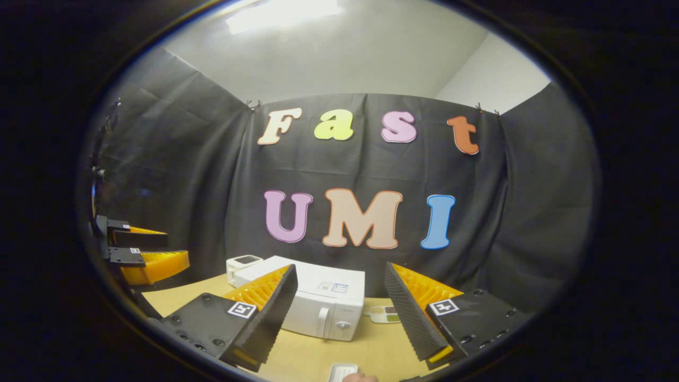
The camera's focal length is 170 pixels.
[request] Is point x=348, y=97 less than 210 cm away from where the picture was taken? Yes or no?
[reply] yes
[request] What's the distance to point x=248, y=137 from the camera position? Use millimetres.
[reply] around 990 mm
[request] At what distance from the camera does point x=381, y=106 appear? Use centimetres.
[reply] around 85.4 cm
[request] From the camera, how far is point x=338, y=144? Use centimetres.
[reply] around 85.5 cm
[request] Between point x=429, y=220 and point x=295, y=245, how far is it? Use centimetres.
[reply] around 68.6 cm
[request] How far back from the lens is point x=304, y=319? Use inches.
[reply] around 15.4 in
